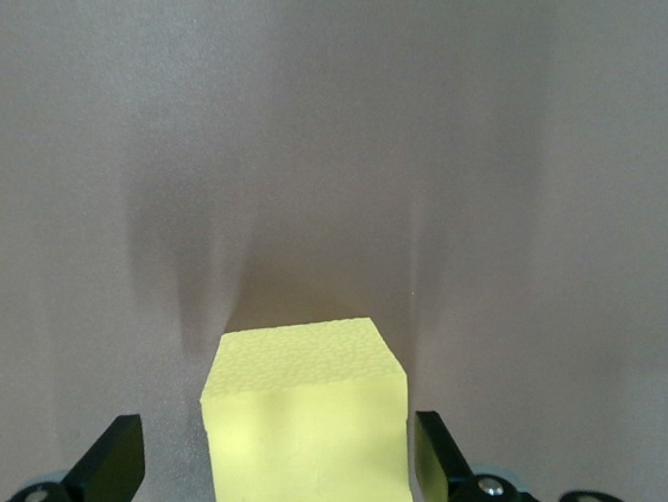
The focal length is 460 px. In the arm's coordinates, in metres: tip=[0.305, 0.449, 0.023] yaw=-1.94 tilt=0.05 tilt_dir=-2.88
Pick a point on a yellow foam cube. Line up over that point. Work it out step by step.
Yellow foam cube: pixel (304, 400)
Where the gripper would land: (278, 420)
Error right in the picture ≈ 0.009 m
Error up in the picture ≈ 0.024 m
Picture right, in the arm's axes = (cos(yaw), sin(yaw)) = (cos(-1.94), sin(-1.94)) = (-0.361, -0.933)
Picture up, in the arm's axes = (-sin(yaw), cos(yaw)) = (0.933, -0.361)
Move = error right · picture right + error up · picture up = 0.009 · (-0.361, -0.933) + 0.024 · (0.933, -0.361) = (0.019, -0.017) m
Target = tip + move = (0.305, 0.449) + (0.019, -0.017) = (0.324, 0.432) m
Distance to move = √(0.019² + (-0.017)²) = 0.025 m
Already lined up (within 0.02 m)? 0.025 ≥ 0.02, so no
